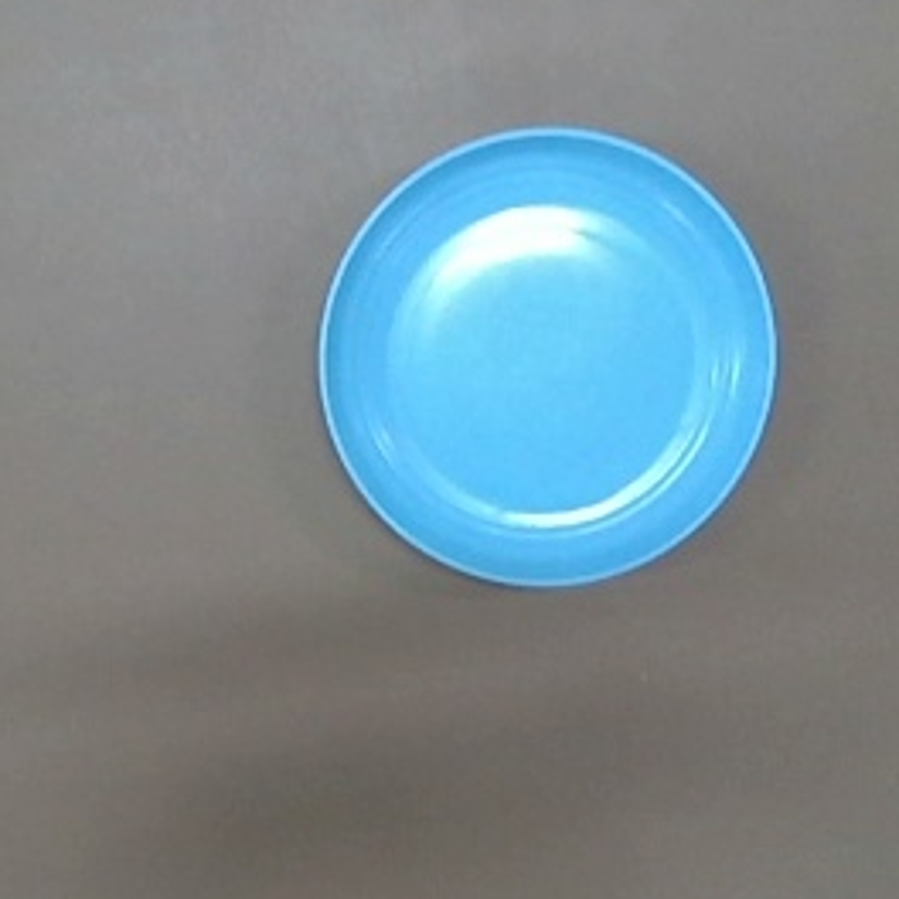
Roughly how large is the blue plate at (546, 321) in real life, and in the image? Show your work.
True size ≈ 19.6 cm
Edges: (548, 131), (548, 584)
Apparent size = 584 - 131 = 453 px
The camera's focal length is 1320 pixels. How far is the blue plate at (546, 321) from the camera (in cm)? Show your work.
Depth = focal length · true size / apparent size = 1320 · 19.6 / 453 = 57.1 cm
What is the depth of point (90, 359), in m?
0.592
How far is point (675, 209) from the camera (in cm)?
57.1
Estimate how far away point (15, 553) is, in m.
0.603
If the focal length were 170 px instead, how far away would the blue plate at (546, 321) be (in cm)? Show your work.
Depth = focal length · true size / apparent size = 170 · 19.6 / 453 = 7.4 cm
